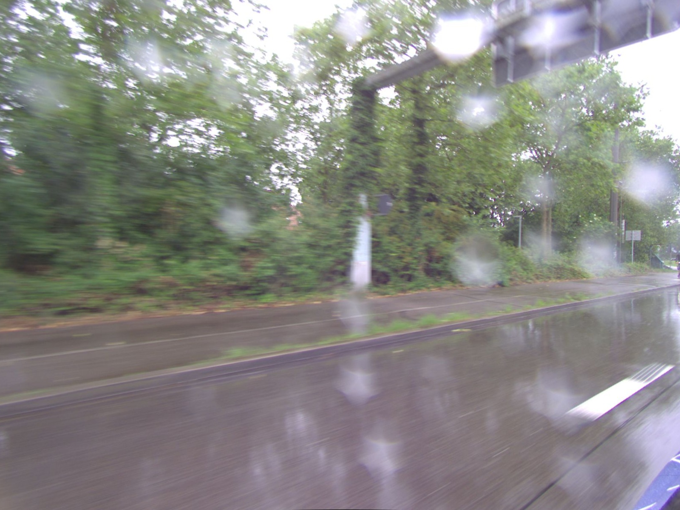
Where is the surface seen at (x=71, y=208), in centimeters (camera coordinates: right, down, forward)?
(-526, -87, 835)

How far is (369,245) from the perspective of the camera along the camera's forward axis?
1272 cm

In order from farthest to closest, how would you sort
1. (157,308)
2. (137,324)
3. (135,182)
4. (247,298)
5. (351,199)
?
(351,199) > (135,182) > (247,298) > (157,308) > (137,324)

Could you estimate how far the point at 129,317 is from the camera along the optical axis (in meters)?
8.06

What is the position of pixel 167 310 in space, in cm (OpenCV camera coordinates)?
(-348, 108, 857)

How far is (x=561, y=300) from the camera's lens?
1234cm

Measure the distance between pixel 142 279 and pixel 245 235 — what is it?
127 inches

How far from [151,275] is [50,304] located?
5.69 feet

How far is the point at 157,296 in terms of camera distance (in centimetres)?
864

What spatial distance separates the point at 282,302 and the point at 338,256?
2.70 meters

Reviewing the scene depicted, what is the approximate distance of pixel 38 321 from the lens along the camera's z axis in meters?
7.21

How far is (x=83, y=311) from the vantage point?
7867mm

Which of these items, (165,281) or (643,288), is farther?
(643,288)

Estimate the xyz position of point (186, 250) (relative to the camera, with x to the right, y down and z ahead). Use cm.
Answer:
(-362, -9, 1000)

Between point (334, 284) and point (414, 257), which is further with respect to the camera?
point (414, 257)

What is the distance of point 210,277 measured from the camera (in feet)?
30.7

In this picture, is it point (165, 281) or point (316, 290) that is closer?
point (165, 281)

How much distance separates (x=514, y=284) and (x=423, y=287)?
552 centimetres

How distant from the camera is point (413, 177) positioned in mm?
14611

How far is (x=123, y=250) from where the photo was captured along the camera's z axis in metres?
8.74

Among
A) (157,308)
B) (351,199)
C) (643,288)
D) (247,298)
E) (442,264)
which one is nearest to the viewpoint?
(157,308)

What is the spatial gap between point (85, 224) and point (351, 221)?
22.1ft

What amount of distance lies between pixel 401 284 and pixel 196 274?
6.89 m
